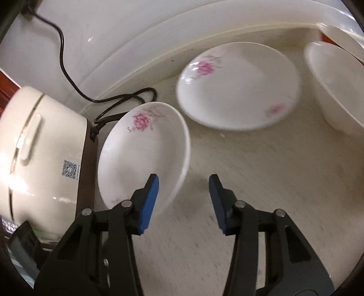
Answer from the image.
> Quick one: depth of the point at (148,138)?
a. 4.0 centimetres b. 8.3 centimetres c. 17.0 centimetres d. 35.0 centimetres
c
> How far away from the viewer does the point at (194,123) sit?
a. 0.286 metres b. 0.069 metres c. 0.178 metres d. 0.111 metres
c
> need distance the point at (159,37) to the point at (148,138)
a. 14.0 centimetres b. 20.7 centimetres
a
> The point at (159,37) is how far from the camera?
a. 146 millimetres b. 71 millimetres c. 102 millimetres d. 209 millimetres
a
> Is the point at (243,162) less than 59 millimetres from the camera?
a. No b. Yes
a
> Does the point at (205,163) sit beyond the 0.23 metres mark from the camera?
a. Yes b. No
b
